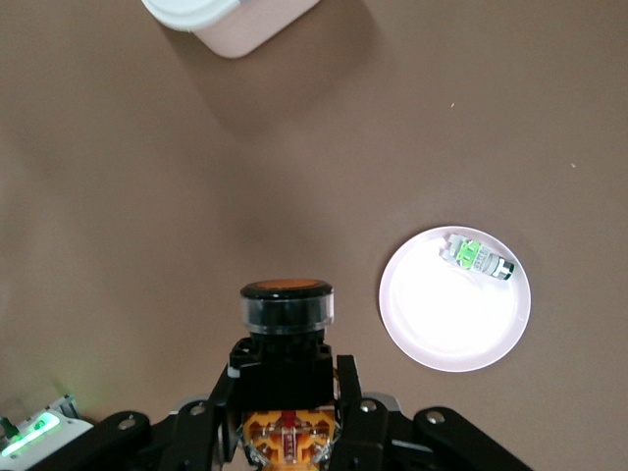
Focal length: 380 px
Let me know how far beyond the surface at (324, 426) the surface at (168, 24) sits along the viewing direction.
approximately 0.264 m
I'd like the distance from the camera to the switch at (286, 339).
approximately 0.132 m
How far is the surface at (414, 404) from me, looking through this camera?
approximately 0.503 m
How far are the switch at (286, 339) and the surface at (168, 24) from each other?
approximately 0.402 m
